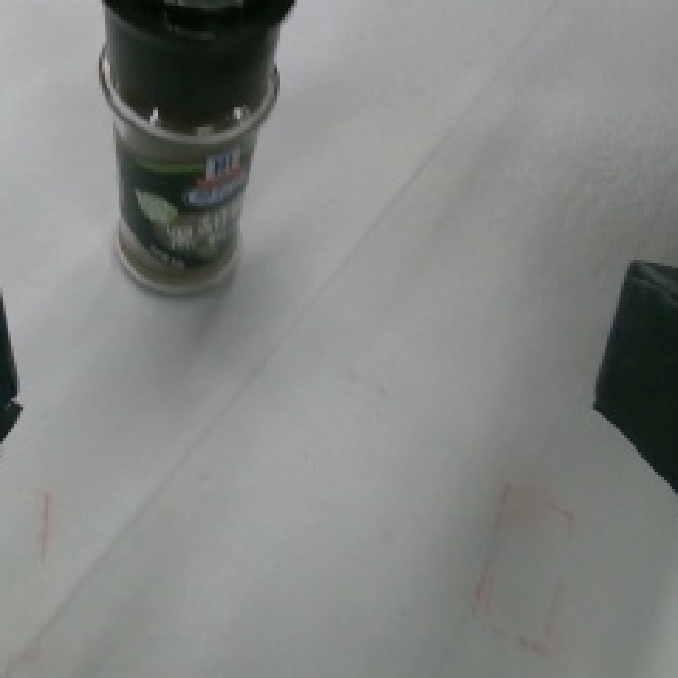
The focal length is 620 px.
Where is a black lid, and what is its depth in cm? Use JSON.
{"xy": [190, 49], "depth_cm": 11.8}
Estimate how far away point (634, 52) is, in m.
0.311
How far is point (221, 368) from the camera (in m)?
0.197
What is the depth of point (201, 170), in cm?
14.9
